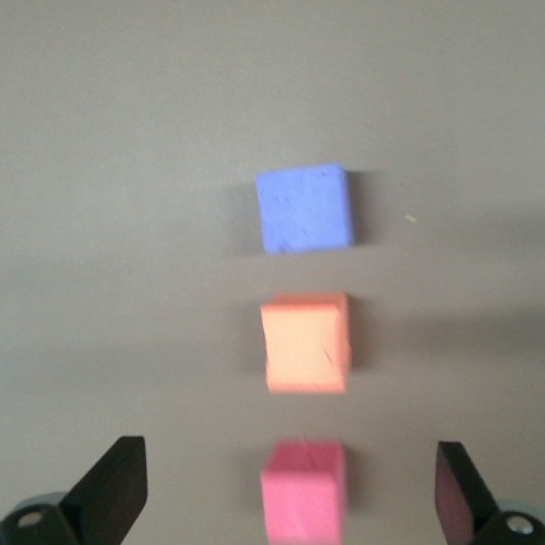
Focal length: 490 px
What distance along the pointing axis separates the jaws from the pinkish-red cube at pixel 305,492?
A: 45.9 centimeters
B: 10.1 centimeters
C: 21.5 centimeters

C

How far away from the viewer does the purple cube at pixel 305,208 sit?
A: 65.1 centimeters
B: 35.3 centimeters

B

aligned with the purple cube at pixel 305,208 within 5 centimeters?
A: Yes
B: No

B

Given the gripper's current pointing direction, how far ahead of the fingertips is the orange block at pixel 305,342?
A: 20.6 centimeters
B: 11.1 centimeters

A

In the robot's wrist image, does the tool tip move up or down to aim at the pinkish-red cube at pixel 305,492?
A: up
B: down

B

